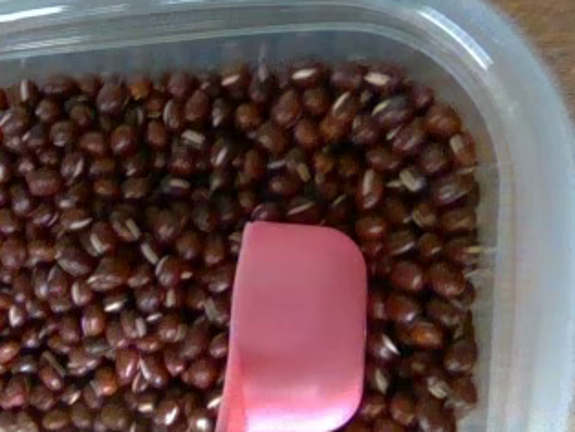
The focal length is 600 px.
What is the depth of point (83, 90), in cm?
13.9
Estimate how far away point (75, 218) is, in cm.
14.1
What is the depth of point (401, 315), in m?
0.122
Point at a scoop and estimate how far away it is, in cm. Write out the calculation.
Location: (293, 387)
Edges: (229, 343), (364, 361)
Span in pixels = sqrt((364 - 229)**2 + (361 - 343)**2) = 136 px
Actual span ~ 2.5 cm
Depth = focal length * actual span / span in pixels = 600 * 2.5 / 136 = 11.0 cm
